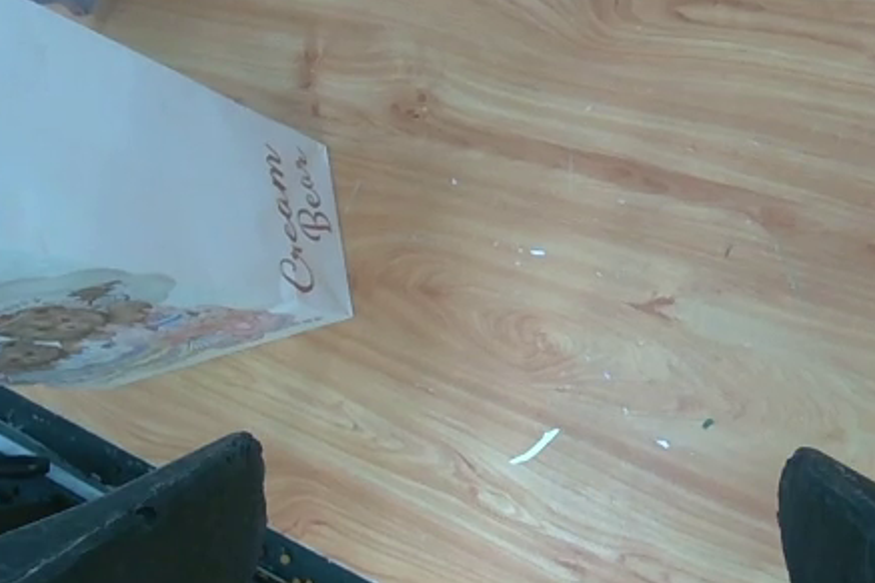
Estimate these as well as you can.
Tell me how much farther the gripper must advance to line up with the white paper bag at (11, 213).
roughly 0.166 metres
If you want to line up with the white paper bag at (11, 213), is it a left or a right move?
left
